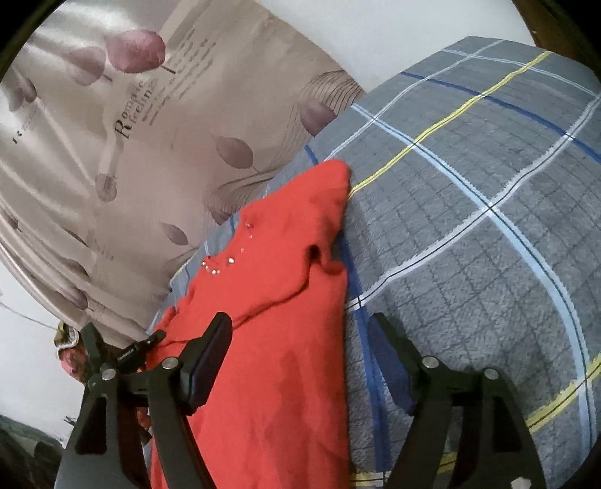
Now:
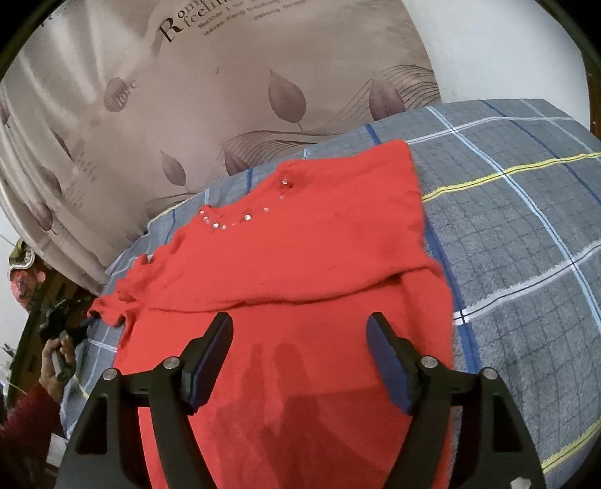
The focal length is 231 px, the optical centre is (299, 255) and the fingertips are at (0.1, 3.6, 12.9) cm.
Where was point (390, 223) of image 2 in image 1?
[313, 236]
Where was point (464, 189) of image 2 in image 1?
[374, 179]
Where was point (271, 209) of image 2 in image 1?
[244, 248]
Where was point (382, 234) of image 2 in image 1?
[307, 247]
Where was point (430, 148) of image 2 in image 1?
[353, 148]
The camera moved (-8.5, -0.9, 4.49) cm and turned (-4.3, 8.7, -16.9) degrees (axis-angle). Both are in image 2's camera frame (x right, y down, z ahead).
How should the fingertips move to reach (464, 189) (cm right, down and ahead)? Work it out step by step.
In image 1: (374, 179)
Lens distortion: too large to triangulate
Depth ~ 15.8 cm
Right of the camera ~ 14.4 cm
Down from the camera ~ -5.8 cm
Offset = (right, down, depth) - fingertips = (14.4, -5.8, 15.8) - (0.1, 3.6, 12.9) = (14.3, -9.4, 2.9) cm
Would the fingertips close on that exact spot? no
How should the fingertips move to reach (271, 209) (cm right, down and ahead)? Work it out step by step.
In image 1: (244, 248)
Lens distortion: small
With the camera's turn undone = (244, 248) rotated by (4.3, -8.7, 16.9) degrees = (213, 208)
Shift in x = 213 - 271 = -58 px
Pixels from centre = 213 - 299 = -86 px
Depth = (focal length * move right - pixels from centre * move ahead) / shift = (231 * (-8.5) - (-86) * 4.49) / (-58) = (-1963.5 - (-386.14)) / (-58) = -1577.36 / (-58) = 27.2 cm
Right of the camera ~ -3.5 cm
Down from the camera ~ -5.5 cm
Offset = (right, down, depth) - fingertips = (-3.5, -5.5, 27.2) - (0.1, 3.6, 12.9) = (-3.6, -9.1, 14.3) cm
Would the fingertips close on that exact spot? no
